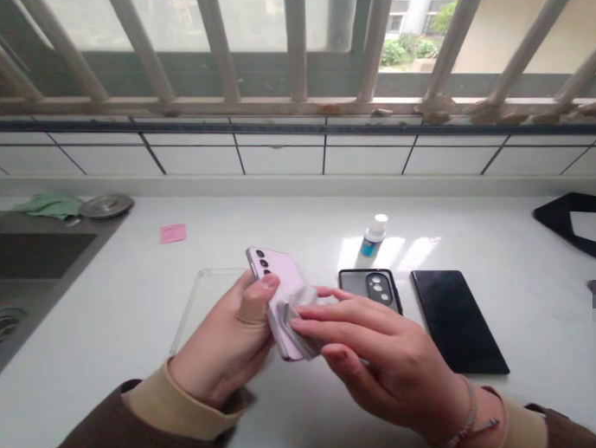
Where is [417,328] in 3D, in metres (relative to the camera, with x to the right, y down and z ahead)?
(0.098, 0.114, 0.226)

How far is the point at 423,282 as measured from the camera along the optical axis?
386mm

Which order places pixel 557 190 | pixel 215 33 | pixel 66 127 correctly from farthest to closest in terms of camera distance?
1. pixel 557 190
2. pixel 66 127
3. pixel 215 33

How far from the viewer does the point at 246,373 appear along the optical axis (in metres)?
0.254

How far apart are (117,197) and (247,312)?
0.460m

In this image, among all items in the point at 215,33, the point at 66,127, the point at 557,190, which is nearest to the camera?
the point at 215,33

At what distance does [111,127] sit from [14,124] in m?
0.150

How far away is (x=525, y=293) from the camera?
0.368 metres

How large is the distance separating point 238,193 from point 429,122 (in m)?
0.360

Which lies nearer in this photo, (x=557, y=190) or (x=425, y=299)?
(x=425, y=299)

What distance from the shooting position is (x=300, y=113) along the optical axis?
1.364 feet

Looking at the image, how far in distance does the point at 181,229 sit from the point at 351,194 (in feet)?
1.026

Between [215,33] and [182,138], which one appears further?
[182,138]

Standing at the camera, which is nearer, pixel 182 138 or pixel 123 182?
pixel 182 138

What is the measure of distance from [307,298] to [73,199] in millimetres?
524

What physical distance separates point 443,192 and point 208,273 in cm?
45.0

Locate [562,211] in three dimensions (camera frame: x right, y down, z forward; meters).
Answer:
(0.487, -0.032, 0.486)

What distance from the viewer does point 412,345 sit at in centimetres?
20.7

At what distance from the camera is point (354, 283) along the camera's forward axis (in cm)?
39.2

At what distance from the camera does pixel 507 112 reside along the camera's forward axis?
0.395 metres

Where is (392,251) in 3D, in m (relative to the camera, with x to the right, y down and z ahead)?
(0.151, 0.058, 0.434)

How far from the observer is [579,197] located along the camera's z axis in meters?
0.498

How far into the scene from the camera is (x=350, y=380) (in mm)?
198
